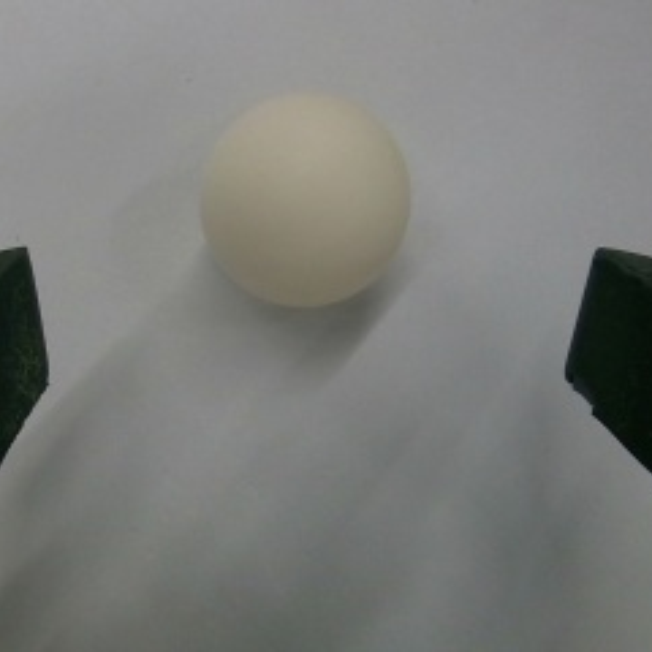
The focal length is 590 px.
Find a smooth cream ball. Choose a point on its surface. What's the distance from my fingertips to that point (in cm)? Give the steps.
Where the fingertips would meet: pixel (294, 300), depth ≈ 10.8 cm
Smooth cream ball: pixel (305, 175), depth ≈ 9.6 cm
Ahead = object depth - fingertip depth = 9.6 - 10.8 = -1.2 cm
Right of the fingertips ≈ 0.1 cm
Down from the fingertips ≈ -2.0 cm
Distance = sqrt(ahead^2 + right^2 + down^2) = sqrt((-1.2)^2 + 0.1^2 + (-2.0)^2) = 2.3 cm
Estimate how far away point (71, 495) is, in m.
0.110
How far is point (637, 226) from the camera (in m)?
0.140
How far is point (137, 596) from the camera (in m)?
0.104
